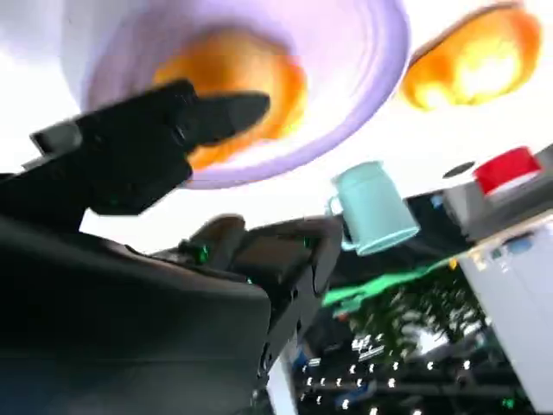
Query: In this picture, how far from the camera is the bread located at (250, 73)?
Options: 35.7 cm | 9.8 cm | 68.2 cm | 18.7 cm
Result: 18.7 cm
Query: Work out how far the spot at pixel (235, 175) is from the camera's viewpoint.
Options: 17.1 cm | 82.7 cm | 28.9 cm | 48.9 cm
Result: 28.9 cm
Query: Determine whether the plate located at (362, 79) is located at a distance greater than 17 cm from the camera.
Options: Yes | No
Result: Yes
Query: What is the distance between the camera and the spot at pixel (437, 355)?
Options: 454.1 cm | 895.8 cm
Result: 454.1 cm
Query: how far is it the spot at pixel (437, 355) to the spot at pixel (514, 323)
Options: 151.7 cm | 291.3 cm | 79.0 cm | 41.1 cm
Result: 291.3 cm
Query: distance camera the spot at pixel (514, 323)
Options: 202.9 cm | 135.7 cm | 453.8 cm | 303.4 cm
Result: 202.9 cm
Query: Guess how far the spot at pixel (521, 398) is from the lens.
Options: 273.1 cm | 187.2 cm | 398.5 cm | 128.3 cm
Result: 398.5 cm
